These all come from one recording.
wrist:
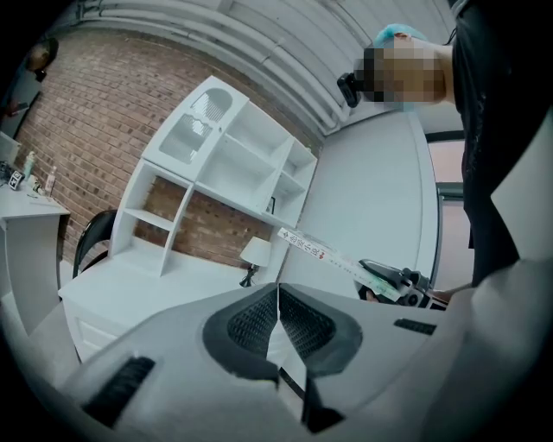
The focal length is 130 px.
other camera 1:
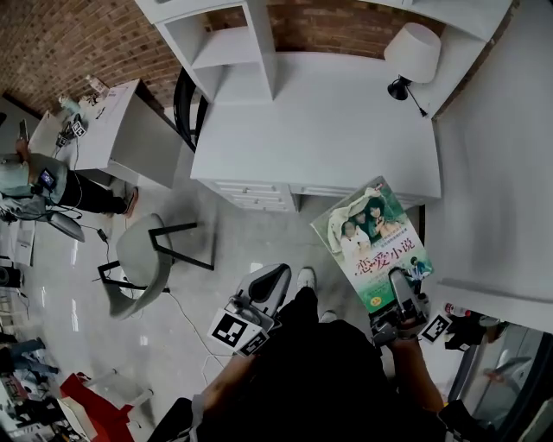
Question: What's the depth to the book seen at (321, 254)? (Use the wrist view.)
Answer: 17.7 cm

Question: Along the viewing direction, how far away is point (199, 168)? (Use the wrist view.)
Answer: 54.9 cm

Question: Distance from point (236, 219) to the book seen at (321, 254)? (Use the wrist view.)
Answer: 90.0 cm

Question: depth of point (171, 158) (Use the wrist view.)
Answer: 47.4 cm

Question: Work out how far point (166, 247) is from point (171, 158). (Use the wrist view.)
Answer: 41.2 cm

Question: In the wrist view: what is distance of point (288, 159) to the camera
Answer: 112.5 cm

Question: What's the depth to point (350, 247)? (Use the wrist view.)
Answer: 87.0 cm

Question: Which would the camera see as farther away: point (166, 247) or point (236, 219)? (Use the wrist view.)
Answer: Point (236, 219)

